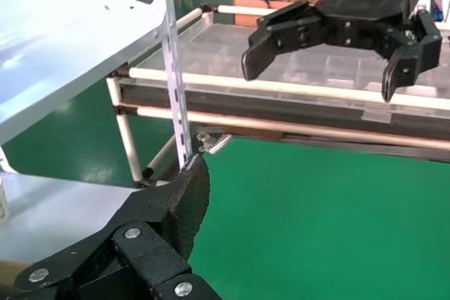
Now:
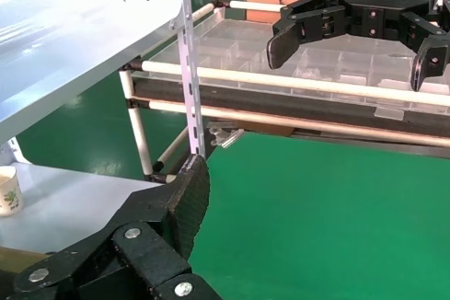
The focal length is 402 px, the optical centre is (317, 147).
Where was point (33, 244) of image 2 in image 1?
[20, 254]
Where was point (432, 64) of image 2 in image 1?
[402, 75]
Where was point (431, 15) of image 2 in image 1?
[405, 24]
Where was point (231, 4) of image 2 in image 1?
[219, 8]
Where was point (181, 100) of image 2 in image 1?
[168, 107]
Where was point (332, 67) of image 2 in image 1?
[320, 71]
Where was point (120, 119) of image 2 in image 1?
[108, 125]
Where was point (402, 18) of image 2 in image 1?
[375, 29]
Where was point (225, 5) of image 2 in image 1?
[213, 9]
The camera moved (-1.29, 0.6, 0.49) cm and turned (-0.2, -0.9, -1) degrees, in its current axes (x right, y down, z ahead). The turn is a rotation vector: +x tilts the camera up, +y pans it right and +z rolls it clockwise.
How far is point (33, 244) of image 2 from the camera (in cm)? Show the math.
Match in image 1: (20, 254)
Lens distortion: small
With the camera's turn undone = (20, 254) rotated by (0.2, 0.9, 1) degrees = (28, 246)
Shift in x = 28 - 33 = -5 px, too small to triangulate
Depth ≈ 73.4 cm
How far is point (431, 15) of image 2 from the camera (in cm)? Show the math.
Match in image 1: (405, 24)
Lens distortion: small
With the camera's turn undone = (405, 24) rotated by (0.2, 0.9, 1) degrees = (414, 24)
Shift in x = 414 - 431 = -17 px
Pixels from centre = 414 - 317 = 97 px
Depth = (focal length × move right - pixels from centre × move ahead) / shift = (402 × (-1.29) - 97 × 0.49) / (-17) = (-518.58 - 47.53) / (-17) = -566.11 / (-17) = 33.3 cm
